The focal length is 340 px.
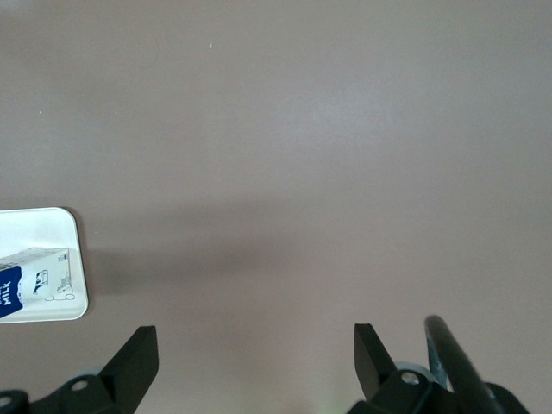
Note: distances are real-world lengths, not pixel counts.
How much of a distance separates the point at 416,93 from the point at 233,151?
0.333 metres

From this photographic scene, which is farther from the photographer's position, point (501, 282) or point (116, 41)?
point (501, 282)

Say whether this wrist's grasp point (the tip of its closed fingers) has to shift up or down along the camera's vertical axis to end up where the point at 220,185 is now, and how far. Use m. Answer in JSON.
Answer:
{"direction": "up", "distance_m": 0.102}

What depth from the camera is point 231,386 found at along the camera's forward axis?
0.671 metres

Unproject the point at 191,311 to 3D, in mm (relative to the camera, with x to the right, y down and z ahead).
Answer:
(-169, 201, 646)

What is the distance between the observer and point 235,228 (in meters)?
0.618

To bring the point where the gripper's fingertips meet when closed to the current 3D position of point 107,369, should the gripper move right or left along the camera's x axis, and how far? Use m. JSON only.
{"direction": "left", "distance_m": 0.048}

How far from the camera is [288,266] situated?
627 millimetres

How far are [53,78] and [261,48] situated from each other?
0.370 metres

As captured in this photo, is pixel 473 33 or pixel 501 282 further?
pixel 501 282

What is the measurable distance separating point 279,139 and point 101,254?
40.0 centimetres

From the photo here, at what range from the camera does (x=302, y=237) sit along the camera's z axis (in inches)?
24.29

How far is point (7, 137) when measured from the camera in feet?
1.971

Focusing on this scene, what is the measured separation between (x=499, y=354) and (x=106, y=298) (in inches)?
30.53

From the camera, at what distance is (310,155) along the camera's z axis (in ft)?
1.947

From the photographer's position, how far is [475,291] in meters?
0.626

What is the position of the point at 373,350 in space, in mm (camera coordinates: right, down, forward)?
(36, 53, 123)

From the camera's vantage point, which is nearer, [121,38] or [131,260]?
[121,38]

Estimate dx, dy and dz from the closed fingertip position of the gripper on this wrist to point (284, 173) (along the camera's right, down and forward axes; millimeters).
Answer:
(22, -122, 436)

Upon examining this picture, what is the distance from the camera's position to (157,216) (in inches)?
24.32

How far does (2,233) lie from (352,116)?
2.246 ft

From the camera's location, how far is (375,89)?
0.573m

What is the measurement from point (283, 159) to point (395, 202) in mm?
217

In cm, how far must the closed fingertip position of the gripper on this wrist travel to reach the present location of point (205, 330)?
53.6

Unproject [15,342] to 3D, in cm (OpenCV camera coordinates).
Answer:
(-52.9, 27.1, 66.7)
